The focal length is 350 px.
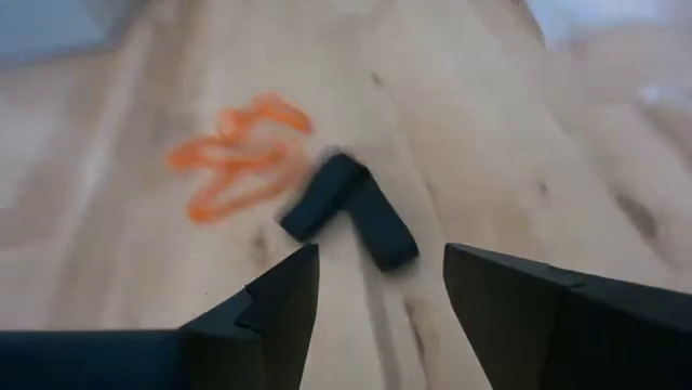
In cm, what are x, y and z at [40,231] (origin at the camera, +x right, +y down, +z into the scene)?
(-19.3, 2.1, 21.8)

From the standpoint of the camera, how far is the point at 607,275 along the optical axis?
15.2cm

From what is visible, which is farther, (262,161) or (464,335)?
(262,161)

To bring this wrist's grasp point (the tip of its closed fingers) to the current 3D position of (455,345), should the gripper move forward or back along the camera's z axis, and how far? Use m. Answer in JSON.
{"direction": "forward", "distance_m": 0.037}

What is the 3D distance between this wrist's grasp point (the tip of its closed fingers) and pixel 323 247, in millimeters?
76

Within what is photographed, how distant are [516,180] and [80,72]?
0.382 metres

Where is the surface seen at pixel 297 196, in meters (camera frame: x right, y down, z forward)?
(-0.026, 0.000, 0.183)

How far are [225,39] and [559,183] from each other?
292 millimetres

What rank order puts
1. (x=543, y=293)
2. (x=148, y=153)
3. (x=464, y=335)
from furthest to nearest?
1. (x=148, y=153)
2. (x=464, y=335)
3. (x=543, y=293)

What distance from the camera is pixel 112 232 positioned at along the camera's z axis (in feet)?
0.683

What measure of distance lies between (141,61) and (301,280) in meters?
0.328

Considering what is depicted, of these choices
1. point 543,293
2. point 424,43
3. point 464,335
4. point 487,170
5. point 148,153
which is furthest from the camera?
point 424,43

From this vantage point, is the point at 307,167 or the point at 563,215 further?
the point at 307,167

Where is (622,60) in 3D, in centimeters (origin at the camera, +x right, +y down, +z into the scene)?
(17.8, -8.9, 22.5)

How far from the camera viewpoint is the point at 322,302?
0.541 ft

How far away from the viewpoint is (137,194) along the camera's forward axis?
223 mm

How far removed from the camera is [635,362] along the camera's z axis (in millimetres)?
41

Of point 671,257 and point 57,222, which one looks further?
point 57,222

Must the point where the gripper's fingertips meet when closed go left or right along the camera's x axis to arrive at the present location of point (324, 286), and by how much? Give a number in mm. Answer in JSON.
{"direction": "left", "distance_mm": 22}

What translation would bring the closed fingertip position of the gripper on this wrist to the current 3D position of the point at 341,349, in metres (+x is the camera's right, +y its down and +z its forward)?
(-0.014, 0.047, 0.043)

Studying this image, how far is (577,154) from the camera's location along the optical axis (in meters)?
0.190

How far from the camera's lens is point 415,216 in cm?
18.3

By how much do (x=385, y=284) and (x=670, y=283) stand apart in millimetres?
120

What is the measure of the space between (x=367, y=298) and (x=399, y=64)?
0.175m

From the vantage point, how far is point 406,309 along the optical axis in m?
0.157

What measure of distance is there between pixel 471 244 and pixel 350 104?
0.412ft

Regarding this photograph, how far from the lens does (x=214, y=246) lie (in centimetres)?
19.2
